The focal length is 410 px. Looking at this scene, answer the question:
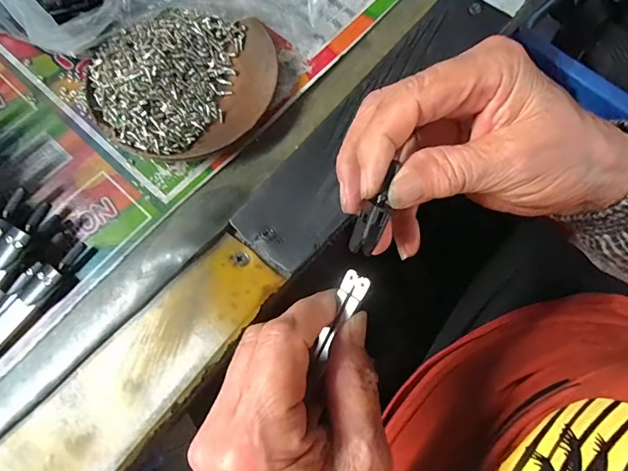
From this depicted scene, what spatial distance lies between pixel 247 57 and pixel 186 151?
7.5 centimetres

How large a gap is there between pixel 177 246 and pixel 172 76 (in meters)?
0.10

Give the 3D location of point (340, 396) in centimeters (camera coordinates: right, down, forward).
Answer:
(1.0, 6.2, 15.8)

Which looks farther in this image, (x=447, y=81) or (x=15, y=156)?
(x=15, y=156)

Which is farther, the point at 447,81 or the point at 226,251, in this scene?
the point at 226,251

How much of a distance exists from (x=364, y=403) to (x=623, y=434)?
4.49 inches

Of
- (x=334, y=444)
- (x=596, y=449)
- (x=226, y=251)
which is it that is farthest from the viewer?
(x=226, y=251)

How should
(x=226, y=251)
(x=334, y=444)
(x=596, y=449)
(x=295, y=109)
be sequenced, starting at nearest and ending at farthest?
(x=334, y=444)
(x=596, y=449)
(x=226, y=251)
(x=295, y=109)

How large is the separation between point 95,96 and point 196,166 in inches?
2.88

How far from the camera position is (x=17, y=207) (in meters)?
0.22

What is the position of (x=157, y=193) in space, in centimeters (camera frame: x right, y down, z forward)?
(-9.3, -2.5, 24.4)

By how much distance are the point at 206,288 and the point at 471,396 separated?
0.608ft

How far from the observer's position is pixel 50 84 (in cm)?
26.9

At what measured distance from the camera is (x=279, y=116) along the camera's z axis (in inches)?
10.21

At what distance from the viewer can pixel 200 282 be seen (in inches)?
9.01

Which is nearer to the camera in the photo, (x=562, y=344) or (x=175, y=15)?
(x=175, y=15)

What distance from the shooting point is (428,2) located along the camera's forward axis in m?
0.28

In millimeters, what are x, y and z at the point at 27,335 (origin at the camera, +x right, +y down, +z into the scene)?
(-154, 54, 221)

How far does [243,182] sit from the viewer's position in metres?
0.24

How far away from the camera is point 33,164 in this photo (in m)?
0.25

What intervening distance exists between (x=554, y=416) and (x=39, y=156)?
0.33m

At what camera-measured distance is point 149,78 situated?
0.24 m

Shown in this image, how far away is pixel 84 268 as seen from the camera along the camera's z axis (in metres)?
0.23
